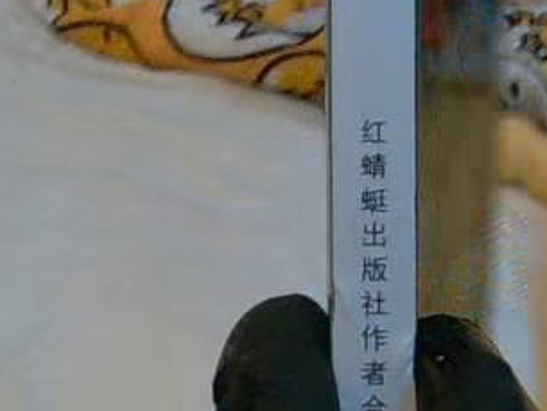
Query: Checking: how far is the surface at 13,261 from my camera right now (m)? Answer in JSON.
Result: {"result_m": 0.429}
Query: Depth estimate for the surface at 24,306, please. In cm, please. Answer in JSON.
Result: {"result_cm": 39.5}
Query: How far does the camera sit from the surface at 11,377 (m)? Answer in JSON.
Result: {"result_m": 0.350}
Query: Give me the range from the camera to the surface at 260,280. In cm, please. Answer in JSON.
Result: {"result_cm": 41.9}
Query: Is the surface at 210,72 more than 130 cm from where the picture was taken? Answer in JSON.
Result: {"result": false}
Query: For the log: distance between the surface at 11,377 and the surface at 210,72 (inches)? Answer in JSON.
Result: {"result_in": 14.4}
